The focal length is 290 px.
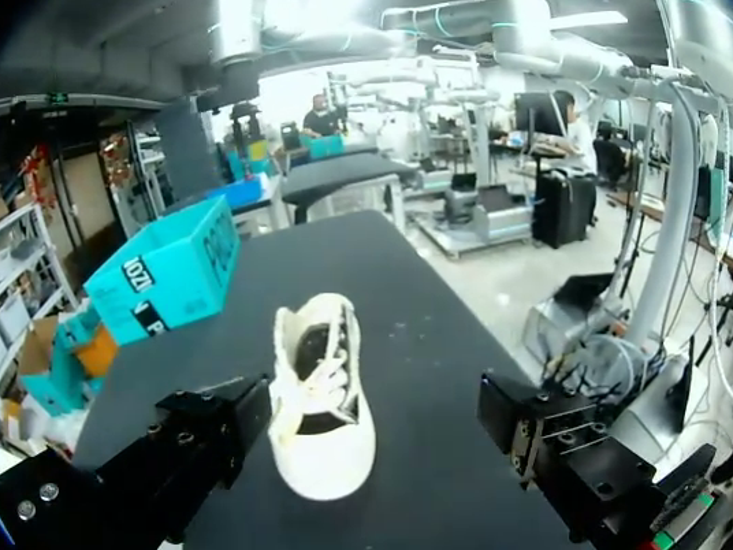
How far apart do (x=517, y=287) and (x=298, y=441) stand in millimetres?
1705

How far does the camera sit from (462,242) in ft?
6.647

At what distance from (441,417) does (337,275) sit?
1.144 feet

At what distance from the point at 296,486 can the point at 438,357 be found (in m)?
0.220

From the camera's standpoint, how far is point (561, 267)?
5.567 ft

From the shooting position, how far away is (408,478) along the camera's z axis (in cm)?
21.1

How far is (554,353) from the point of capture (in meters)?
0.891

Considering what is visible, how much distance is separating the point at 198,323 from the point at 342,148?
8.940 ft

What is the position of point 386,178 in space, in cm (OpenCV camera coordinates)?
(10.0, -49.3, 142.3)

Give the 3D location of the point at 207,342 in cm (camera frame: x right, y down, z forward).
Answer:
(-26.8, 11.2, 42.5)

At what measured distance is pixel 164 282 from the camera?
432mm

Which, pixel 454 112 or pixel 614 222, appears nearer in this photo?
pixel 614 222

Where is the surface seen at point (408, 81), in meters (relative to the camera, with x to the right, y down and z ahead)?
(0.212, -1.018, 1.264)

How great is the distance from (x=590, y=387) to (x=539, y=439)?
1097 millimetres

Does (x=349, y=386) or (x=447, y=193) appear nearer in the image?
(x=349, y=386)

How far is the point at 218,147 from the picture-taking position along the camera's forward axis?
5.515 feet

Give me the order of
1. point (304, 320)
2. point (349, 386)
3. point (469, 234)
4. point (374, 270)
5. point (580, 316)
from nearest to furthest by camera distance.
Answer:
point (349, 386) → point (304, 320) → point (374, 270) → point (580, 316) → point (469, 234)

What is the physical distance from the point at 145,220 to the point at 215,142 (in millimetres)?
2298

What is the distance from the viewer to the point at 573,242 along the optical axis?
76.20 inches

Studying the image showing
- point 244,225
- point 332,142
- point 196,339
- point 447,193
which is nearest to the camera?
point 196,339

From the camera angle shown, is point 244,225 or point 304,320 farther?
point 244,225

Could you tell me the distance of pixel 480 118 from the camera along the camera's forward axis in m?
1.822

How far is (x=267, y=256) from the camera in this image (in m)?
0.690
